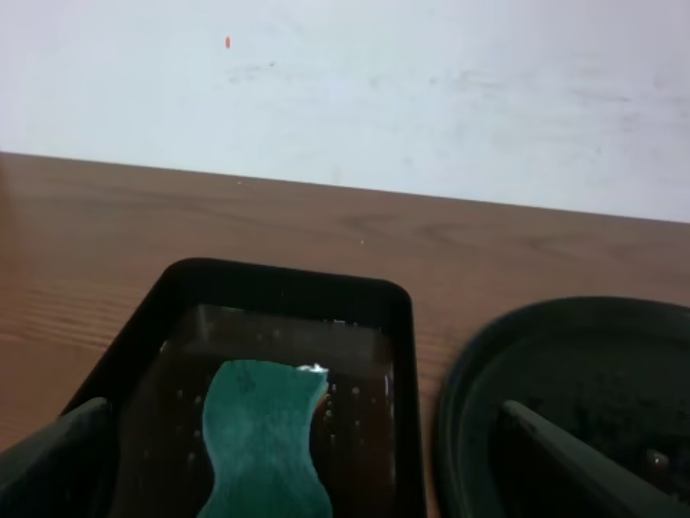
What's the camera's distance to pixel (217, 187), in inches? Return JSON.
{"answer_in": 23.0}
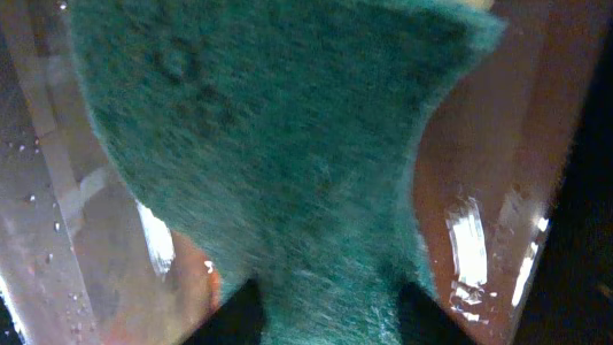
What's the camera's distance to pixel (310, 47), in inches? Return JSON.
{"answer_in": 2.4}
